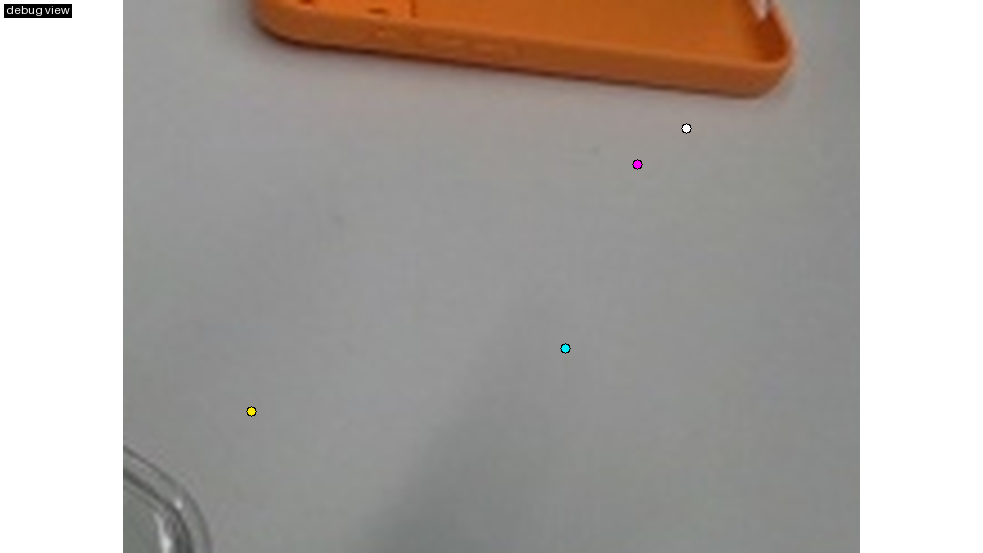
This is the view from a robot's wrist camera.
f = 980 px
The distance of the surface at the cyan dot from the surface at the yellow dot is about 7.0 cm.
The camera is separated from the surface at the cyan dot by 21.9 cm.
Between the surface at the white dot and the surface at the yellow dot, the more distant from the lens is the surface at the white dot.
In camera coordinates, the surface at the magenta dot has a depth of 25.8 cm.
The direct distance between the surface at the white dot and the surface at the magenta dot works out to 2.2 cm.
